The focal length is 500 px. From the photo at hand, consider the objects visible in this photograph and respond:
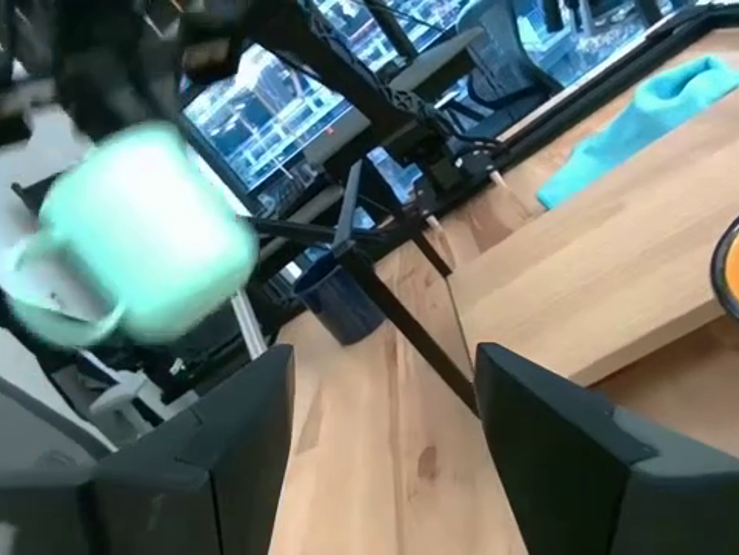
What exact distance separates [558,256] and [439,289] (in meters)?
0.203

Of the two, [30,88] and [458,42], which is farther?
[458,42]

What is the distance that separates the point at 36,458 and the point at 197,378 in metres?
0.994

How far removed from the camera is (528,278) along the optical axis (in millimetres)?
375

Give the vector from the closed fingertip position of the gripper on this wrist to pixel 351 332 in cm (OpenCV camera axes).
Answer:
(-2.6, 4.5, 47.8)

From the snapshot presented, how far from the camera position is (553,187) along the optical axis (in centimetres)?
53.6

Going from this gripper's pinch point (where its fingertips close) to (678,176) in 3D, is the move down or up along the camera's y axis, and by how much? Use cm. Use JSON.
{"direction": "up", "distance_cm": 8.9}

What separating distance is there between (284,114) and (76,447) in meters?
2.651

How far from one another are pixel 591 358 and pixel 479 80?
9.248ft

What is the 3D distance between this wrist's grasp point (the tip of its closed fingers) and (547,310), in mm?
249

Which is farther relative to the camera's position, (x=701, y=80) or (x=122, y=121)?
(x=701, y=80)

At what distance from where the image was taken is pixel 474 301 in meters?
0.399

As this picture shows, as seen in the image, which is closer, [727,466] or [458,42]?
[727,466]

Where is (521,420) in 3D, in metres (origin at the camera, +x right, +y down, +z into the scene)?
(0.025, 0.024, 0.085)

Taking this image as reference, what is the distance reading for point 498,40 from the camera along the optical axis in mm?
2685

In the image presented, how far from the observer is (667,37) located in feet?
2.172

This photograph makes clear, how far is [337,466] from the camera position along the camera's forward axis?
423 mm

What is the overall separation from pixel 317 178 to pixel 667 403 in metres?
1.010

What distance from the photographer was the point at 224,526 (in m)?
0.062

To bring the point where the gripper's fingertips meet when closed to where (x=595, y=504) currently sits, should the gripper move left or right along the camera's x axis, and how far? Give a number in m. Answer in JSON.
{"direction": "right", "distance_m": 0.024}

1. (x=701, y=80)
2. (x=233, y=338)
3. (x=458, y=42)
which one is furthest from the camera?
(x=458, y=42)

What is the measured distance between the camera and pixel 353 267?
24.5cm

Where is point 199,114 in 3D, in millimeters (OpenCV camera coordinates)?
(-1245, -1186, 3571)

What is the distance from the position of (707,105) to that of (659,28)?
0.367 meters

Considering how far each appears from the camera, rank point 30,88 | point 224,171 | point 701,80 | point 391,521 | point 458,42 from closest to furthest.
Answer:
point 30,88, point 391,521, point 701,80, point 458,42, point 224,171

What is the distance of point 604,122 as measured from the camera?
635 mm

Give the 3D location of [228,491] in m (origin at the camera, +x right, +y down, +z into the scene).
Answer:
(-0.018, 0.027, 0.063)
